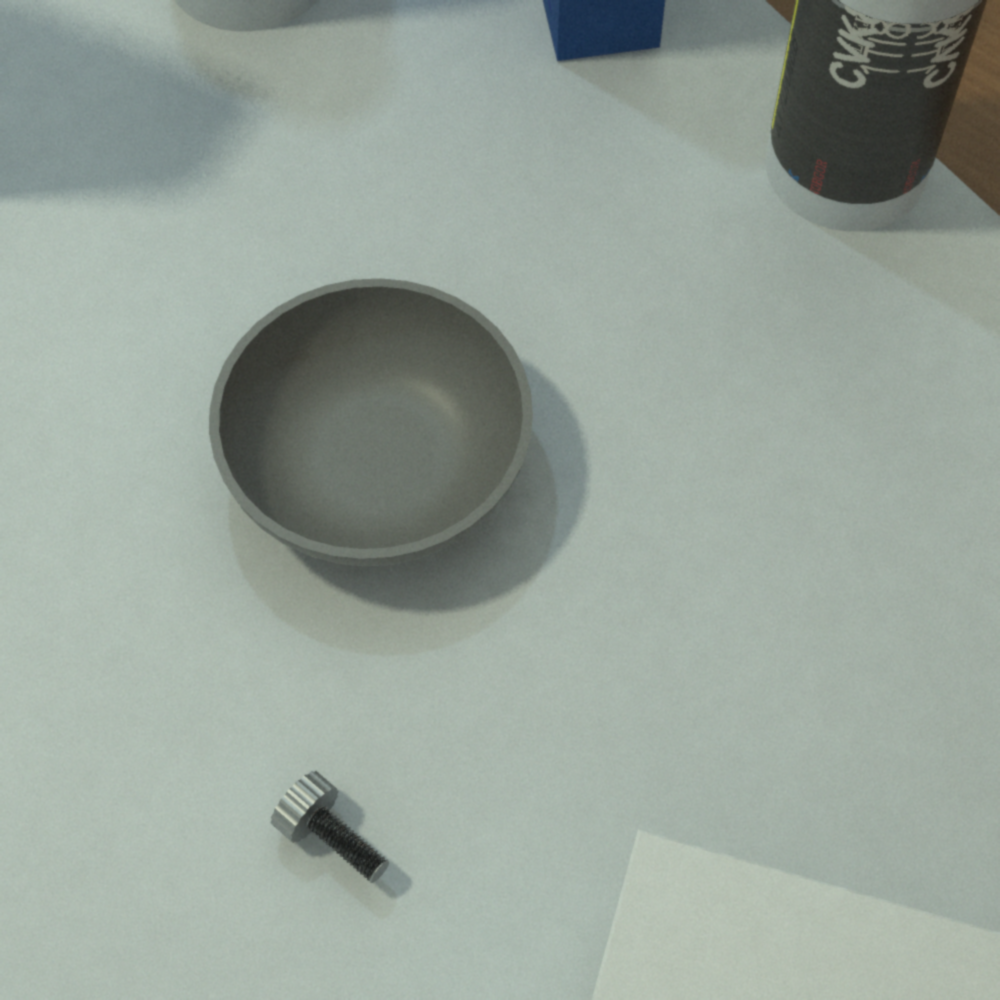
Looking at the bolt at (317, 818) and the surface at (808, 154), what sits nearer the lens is the bolt at (317, 818).
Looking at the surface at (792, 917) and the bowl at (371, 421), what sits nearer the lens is the surface at (792, 917).
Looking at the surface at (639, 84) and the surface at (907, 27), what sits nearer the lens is the surface at (907, 27).
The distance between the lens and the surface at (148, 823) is 52 cm.
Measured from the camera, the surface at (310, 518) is 56 cm away.
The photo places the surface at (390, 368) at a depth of 59 cm.
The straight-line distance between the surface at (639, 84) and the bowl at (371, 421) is 16 cm.
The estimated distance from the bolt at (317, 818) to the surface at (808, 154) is 26 cm.
